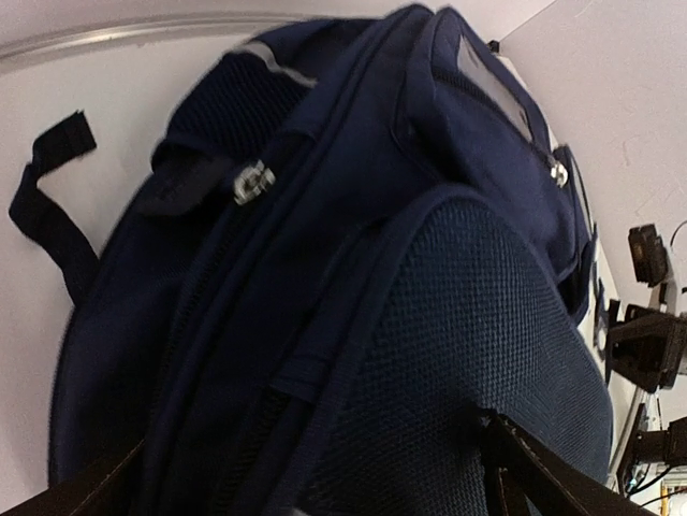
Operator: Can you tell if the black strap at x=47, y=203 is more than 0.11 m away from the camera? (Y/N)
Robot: Y
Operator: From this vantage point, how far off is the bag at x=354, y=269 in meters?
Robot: 0.085
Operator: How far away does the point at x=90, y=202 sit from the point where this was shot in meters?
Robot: 0.174
